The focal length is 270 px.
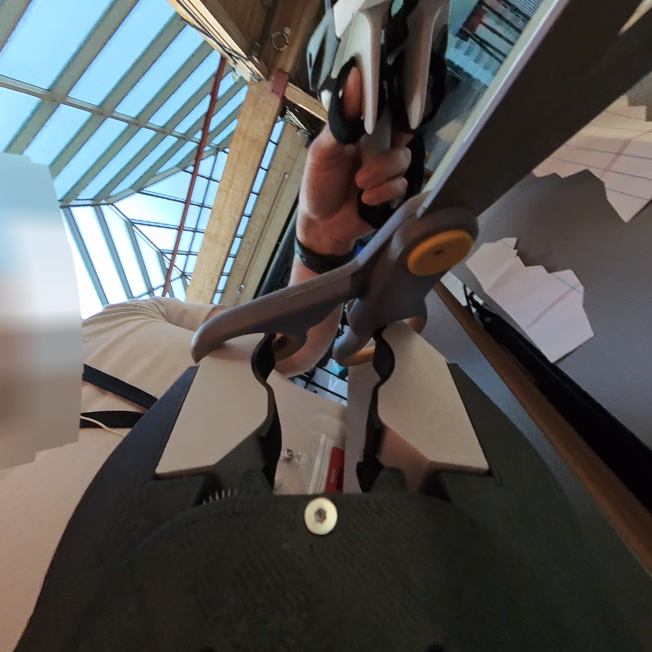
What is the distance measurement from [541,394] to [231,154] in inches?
232.51

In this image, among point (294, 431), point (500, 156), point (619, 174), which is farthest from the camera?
point (294, 431)

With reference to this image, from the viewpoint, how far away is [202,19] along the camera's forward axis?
2.979 m

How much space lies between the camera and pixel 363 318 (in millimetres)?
104

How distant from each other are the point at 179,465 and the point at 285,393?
0.856ft

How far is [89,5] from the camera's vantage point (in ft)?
9.676

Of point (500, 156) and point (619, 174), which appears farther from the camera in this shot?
point (619, 174)

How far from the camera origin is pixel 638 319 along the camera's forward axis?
0.092m

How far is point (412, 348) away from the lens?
0.323 ft

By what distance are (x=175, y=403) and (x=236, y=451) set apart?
0.026 meters

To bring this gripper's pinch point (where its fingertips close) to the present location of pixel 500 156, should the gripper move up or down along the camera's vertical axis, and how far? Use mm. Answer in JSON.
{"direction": "up", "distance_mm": 23}

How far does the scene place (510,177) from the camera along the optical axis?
0.207 ft

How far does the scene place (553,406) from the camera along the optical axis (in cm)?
10.4

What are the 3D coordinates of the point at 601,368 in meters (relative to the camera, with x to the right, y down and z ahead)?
(0.096, 0.015, 0.095)

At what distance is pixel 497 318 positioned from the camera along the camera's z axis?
6.19 inches

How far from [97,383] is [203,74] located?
6802 millimetres

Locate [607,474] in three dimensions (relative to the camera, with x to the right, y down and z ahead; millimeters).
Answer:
(83, 44, 81)

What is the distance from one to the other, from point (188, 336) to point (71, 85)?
17.467 ft

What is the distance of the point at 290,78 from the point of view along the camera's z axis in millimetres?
4378

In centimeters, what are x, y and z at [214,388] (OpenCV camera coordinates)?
(-3.4, 1.9, 8.2)

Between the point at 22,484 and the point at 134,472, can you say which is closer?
the point at 134,472

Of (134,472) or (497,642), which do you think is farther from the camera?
(134,472)

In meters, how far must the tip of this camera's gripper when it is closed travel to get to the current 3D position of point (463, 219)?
0.093

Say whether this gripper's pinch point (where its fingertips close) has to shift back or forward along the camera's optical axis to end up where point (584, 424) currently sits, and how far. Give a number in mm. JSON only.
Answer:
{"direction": "back", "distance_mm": 61}

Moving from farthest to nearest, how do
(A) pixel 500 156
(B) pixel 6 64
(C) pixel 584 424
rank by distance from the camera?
(B) pixel 6 64 → (C) pixel 584 424 → (A) pixel 500 156

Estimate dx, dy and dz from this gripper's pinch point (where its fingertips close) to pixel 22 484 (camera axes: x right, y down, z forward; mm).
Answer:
(-205, 121, 33)

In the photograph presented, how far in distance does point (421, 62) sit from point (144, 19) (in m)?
5.449
